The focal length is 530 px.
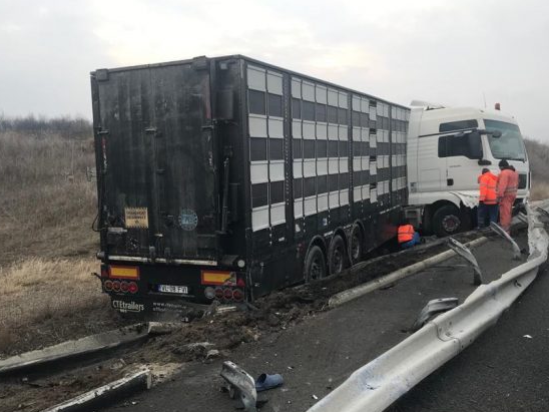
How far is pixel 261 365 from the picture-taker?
4.14 meters

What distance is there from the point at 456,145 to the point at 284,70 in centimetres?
697

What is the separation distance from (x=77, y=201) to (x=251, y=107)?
15574 millimetres

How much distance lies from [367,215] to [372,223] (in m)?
0.40

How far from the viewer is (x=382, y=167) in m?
11.2

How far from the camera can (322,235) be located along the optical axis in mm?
7968

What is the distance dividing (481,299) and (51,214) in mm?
16935

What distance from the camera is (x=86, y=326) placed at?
712 centimetres

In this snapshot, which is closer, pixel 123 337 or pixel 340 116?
pixel 123 337

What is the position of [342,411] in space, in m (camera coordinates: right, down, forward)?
(0.38, 1.14, 2.91)

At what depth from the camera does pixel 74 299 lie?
8.42 meters

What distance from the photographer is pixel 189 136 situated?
5.96 meters

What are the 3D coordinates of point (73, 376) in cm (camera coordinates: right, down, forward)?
(-167, 142, 429)

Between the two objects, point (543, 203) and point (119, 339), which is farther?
point (543, 203)

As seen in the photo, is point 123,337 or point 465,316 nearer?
point 465,316

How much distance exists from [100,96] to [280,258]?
9.76 ft

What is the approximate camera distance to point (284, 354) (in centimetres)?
435

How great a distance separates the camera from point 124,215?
6.43 metres

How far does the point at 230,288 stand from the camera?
5971mm

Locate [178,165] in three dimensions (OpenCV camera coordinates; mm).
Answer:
(-1105, -462, 6053)

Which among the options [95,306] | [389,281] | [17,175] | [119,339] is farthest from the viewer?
[17,175]

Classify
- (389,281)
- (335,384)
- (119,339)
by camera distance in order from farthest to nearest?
(389,281) > (119,339) > (335,384)

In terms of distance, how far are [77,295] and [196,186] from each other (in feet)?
13.4
